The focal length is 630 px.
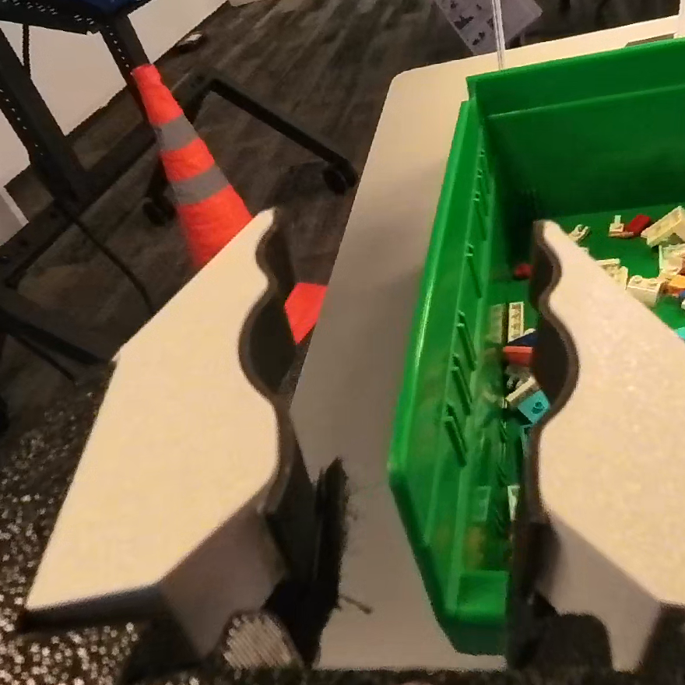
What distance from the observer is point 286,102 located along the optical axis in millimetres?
2933

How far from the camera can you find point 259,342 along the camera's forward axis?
0.101 meters

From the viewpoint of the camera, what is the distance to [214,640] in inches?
2.86

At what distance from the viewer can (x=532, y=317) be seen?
0.332 m

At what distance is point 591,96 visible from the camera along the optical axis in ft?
1.125
